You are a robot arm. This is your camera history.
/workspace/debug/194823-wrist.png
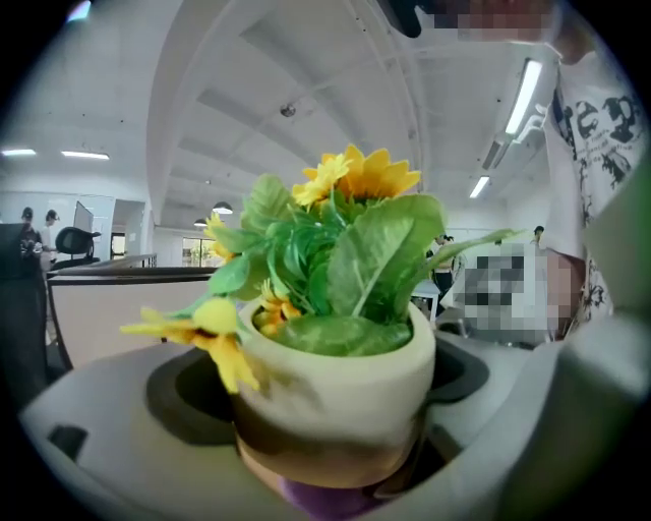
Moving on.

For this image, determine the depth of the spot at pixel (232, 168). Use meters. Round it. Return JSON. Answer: {"value_m": 3.5}
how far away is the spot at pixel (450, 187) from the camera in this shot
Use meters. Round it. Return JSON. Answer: {"value_m": 3.9}
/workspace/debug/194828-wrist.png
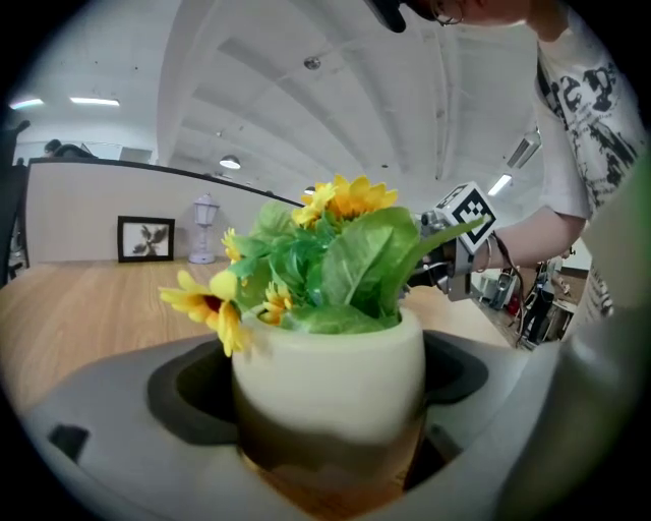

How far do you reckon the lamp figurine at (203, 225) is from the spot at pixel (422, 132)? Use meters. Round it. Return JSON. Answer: {"value_m": 4.3}
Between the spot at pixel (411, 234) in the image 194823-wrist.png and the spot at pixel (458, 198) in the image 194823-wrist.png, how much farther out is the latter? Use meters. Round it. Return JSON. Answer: {"value_m": 3.8}
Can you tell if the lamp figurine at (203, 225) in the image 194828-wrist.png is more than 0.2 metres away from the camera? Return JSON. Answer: {"value": true}
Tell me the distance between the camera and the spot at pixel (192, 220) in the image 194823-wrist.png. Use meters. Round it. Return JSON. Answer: {"value_m": 4.7}
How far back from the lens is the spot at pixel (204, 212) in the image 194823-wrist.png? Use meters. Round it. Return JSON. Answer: {"value_m": 4.9}
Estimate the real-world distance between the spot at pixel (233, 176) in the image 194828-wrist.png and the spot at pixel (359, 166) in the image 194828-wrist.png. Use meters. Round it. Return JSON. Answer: {"value_m": 5.0}
